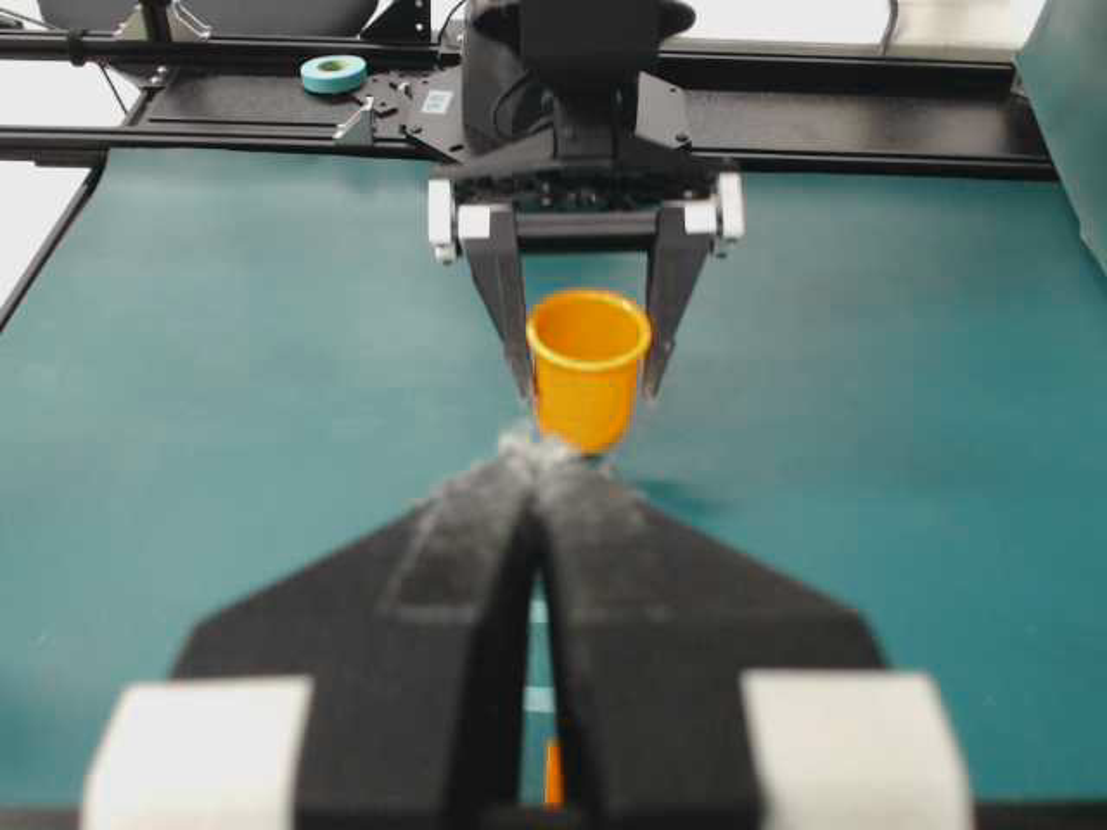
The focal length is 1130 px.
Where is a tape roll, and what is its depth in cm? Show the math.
Pixel: (332, 73)
Edges: (300, 76), (367, 76)
Size in pixels = 367 − 300 = 67 px
Actual size ≈ 5.4 cm
Depth = focal length × actual size ÷ size in pixels = 1130 × 5.4 ÷ 67 = 91.1 cm
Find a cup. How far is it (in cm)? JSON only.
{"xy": [588, 367], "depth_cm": 47.1}
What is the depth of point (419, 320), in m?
0.65
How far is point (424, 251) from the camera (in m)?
0.71
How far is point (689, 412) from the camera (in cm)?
59.2
